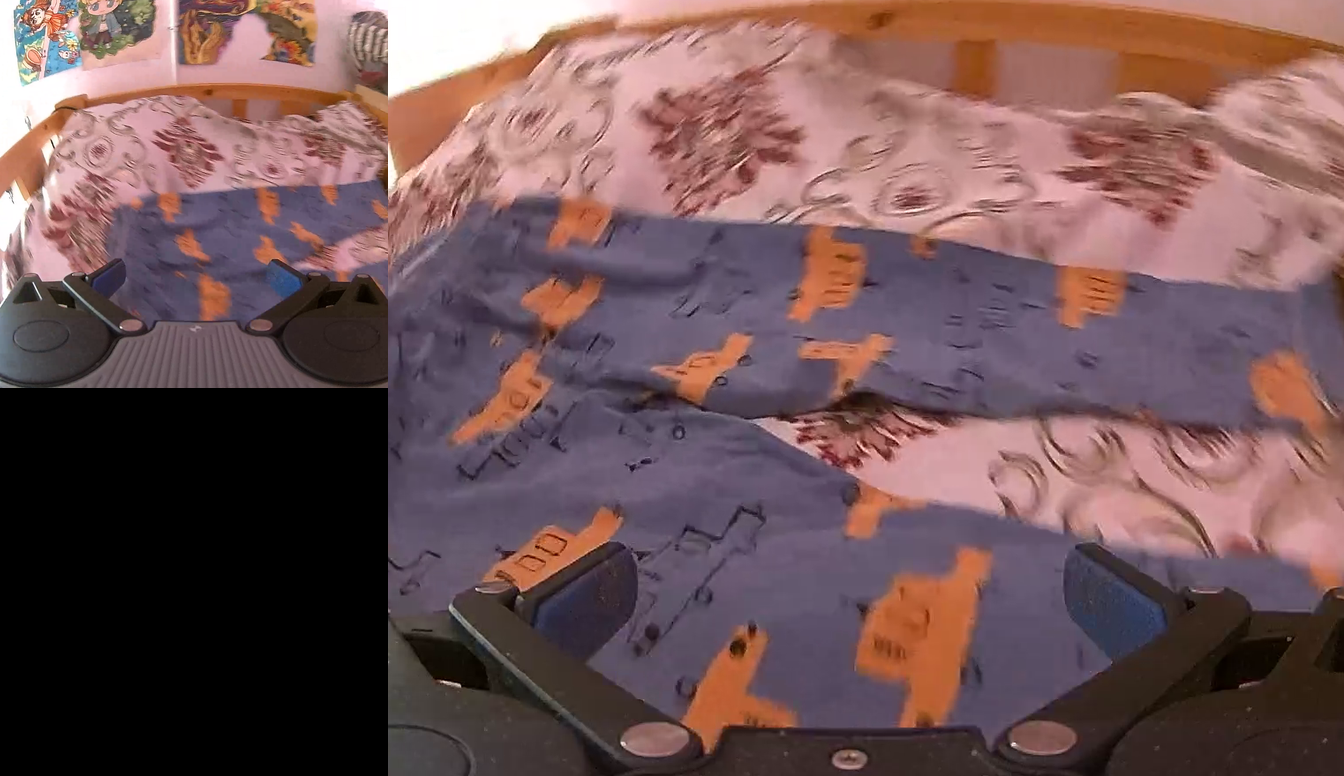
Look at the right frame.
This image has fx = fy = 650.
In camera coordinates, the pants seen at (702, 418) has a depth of 36.0 cm.
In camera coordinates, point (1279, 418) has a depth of 31.7 cm.
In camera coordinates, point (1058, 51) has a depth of 66.2 cm.
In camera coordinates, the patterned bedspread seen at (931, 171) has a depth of 52.2 cm.
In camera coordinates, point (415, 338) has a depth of 36.7 cm.
